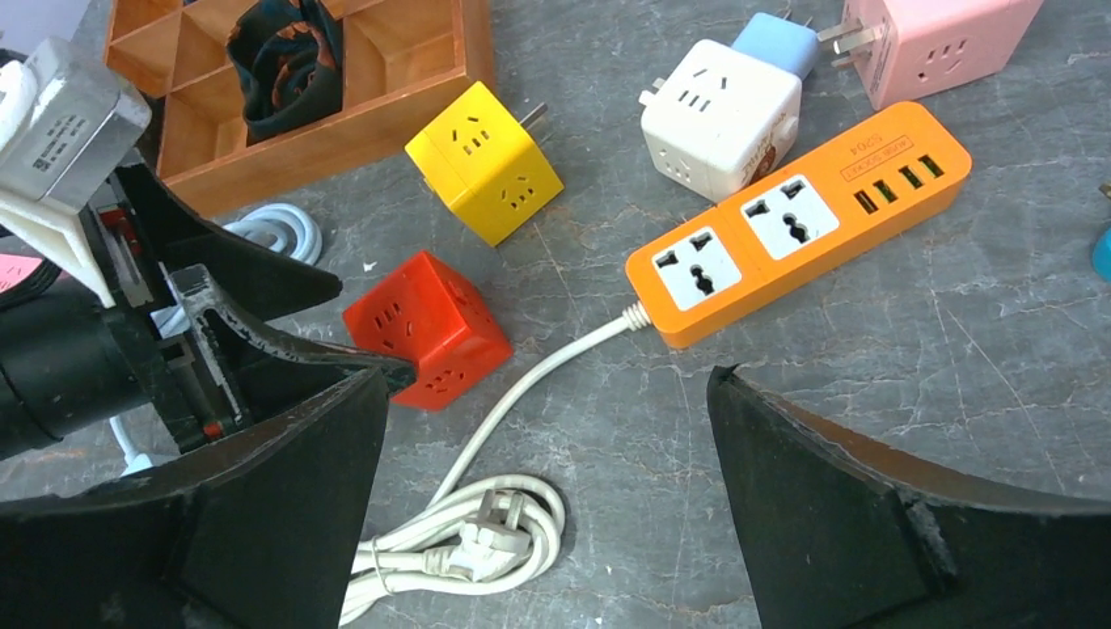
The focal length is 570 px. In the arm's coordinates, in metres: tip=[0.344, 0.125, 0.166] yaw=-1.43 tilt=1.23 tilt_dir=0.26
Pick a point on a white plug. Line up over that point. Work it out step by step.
White plug: at (719, 121)
Spot straight below the gripper: (651, 440)
Gap right in the picture ≈ 0.051 m
Gap up in the picture ≈ 0.140 m
Picture right, in the arm's axes = (cos(yaw), sin(yaw)) = (cos(-1.43), sin(-1.43)) = (0.140, -0.990)
Picture up, in the arm's axes = (-sin(yaw), cos(yaw)) = (0.990, 0.140)
Move = gap right × picture right + gap up × picture up = 0.051 × (0.140, -0.990) + 0.140 × (0.990, 0.140) = (0.146, -0.031) m
New position = tip + move = (0.344, 0.125) + (0.146, -0.031) = (0.490, 0.094) m
Distance to move = √(0.146² + (-0.031)²) = 0.149 m
Lined up already (within 0.02 m)? 0.149 ≥ 0.02, so no
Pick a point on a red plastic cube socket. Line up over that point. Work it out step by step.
Red plastic cube socket: at (422, 321)
Spot straight below the gripper: (651, 440)
Gap right in the picture ≈ -0.102 m
Gap up in the picture ≈ 0.057 m
Picture right, in the arm's axes = (cos(yaw), sin(yaw)) = (cos(-1.43), sin(-1.43)) = (0.140, -0.990)
Picture up, in the arm's axes = (-sin(yaw), cos(yaw)) = (0.990, 0.140)
Move = gap right × picture right + gap up × picture up = -0.102 × (0.140, -0.990) + 0.057 × (0.990, 0.140) = (0.042, 0.109) m
New position = tip + move = (0.344, 0.125) + (0.042, 0.109) = (0.386, 0.234) m
Distance to move = √(0.042² + 0.109²) = 0.117 m
Lined up already (within 0.02 m)? 0.117 ≥ 0.02, so no
